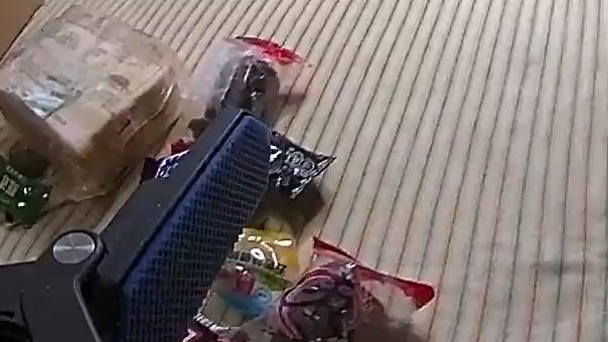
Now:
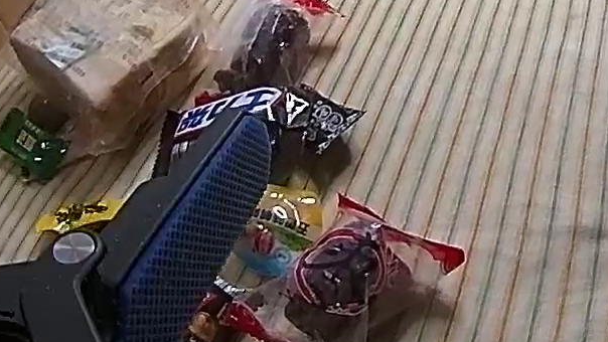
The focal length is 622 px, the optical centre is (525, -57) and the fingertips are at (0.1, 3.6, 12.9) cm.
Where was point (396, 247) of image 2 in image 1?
[370, 285]
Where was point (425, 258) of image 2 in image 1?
[397, 294]
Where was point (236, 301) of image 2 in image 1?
[221, 339]
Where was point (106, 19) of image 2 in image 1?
[83, 69]
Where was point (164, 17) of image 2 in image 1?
[140, 67]
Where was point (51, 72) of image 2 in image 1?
[31, 120]
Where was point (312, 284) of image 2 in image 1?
[293, 320]
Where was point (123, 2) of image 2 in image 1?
[99, 52]
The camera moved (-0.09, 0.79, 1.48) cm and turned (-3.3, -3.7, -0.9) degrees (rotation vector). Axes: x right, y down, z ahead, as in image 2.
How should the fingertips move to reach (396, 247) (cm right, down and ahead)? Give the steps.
In image 1: (370, 285)
Lens distortion: too large to triangulate
Estimated depth ≈ 18.5 cm
Right of the camera ≈ -4.3 cm
Down from the camera ≈ 10.1 cm
Offset = (right, down, depth) − fingertips = (-4.3, 10.1, 18.5) − (0.1, 3.6, 12.9) = (-4.4, 6.5, 5.6) cm
Would the fingertips close on that exact spot? no
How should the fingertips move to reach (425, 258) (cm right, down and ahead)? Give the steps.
In image 1: (397, 294)
Lens distortion: too large to triangulate
Estimated depth ≈ 18.9 cm
Right of the camera ≈ -3.4 cm
Down from the camera ≈ 10.7 cm
Offset = (right, down, depth) − fingertips = (-3.4, 10.7, 18.9) − (0.1, 3.6, 12.9) = (-3.5, 7.1, 6.0) cm
Would the fingertips close on that exact spot? no
